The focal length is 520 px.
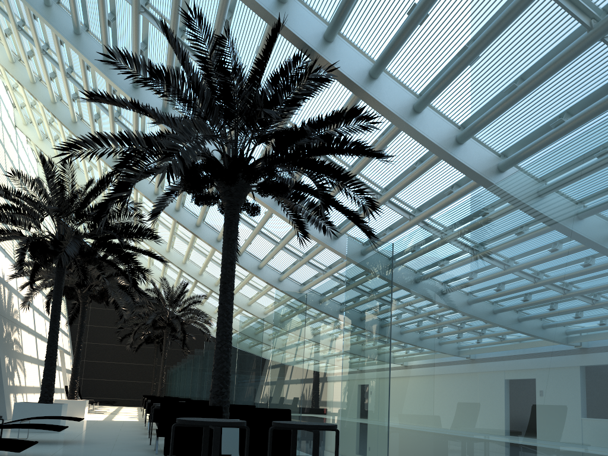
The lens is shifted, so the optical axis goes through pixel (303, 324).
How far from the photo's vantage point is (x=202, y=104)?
24.3 feet

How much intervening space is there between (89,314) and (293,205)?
3013cm

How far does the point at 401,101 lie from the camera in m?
8.98

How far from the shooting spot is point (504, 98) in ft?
26.3

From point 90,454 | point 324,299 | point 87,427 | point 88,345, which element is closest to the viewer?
point 324,299

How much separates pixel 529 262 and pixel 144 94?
43.2 ft

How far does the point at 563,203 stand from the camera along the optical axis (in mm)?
3154

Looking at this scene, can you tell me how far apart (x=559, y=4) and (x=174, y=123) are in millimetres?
5451

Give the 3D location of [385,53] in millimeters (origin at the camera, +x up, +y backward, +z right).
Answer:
(4334, -8273, 1305)

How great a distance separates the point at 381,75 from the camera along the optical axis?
8.92m

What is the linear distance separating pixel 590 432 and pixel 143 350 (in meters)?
36.3

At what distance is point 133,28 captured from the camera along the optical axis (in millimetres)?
11515

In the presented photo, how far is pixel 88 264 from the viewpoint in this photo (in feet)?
42.7

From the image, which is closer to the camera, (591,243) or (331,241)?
(591,243)

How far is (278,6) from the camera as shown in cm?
847

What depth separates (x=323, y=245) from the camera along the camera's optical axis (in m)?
15.0

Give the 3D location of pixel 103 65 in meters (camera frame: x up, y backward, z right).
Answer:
(6.77, -13.55, -5.25)

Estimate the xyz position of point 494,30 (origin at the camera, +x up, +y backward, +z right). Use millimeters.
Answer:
(3992, -7035, 2586)

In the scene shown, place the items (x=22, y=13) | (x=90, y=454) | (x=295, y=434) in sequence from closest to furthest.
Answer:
(x=295, y=434), (x=90, y=454), (x=22, y=13)

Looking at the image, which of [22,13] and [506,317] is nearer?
[506,317]

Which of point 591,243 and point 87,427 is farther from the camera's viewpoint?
point 87,427

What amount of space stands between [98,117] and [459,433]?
18.2 m

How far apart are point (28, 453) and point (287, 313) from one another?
4.48 meters
